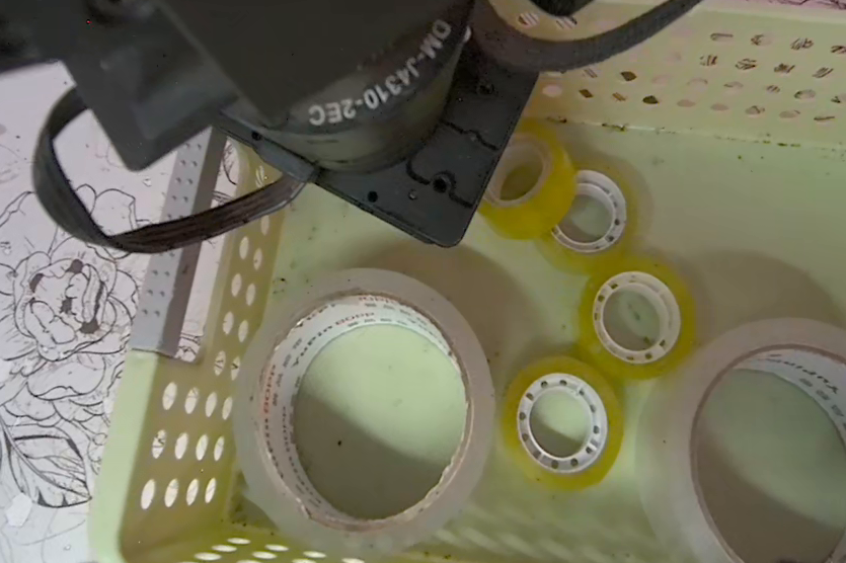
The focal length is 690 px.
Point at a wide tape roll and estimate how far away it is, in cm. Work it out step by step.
Position in the image: (361, 297)
Edges: (239, 398), (493, 426)
Apparent size = sqrt((493 - 239)**2 + (426 - 398)**2) = 256 px
Actual size ~ 9.3 cm
Depth = focal length * actual size / apparent size = 690 * 9.3 / 256 = 25.1 cm
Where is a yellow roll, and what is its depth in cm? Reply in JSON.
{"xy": [556, 377], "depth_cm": 28.4}
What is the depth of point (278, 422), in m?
0.27
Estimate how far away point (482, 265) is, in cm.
31.1
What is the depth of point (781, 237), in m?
0.31
